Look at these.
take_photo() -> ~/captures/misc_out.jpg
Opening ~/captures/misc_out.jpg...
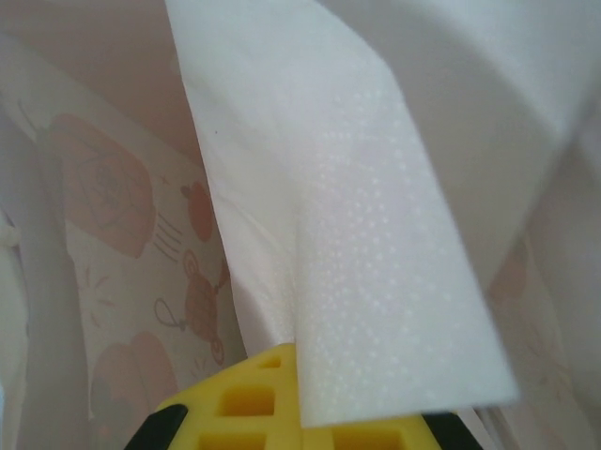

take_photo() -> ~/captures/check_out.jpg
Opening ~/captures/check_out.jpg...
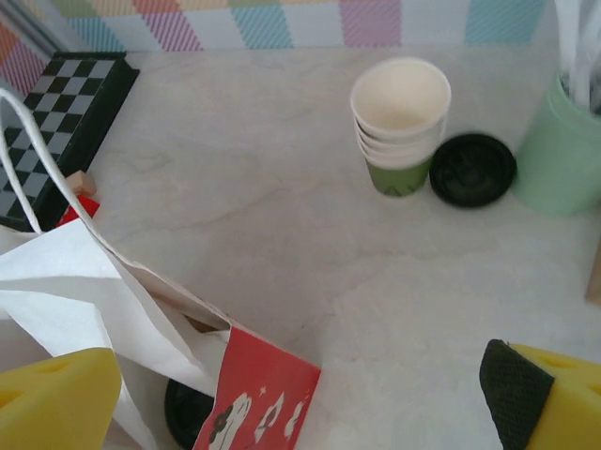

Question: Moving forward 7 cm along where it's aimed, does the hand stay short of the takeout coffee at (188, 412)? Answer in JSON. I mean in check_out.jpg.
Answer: {"result": true}

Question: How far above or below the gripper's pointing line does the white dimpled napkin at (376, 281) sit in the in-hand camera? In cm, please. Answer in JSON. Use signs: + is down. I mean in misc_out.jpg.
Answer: {"down_cm": -4.0}

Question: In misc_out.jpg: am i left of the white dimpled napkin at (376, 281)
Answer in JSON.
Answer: {"result": true}

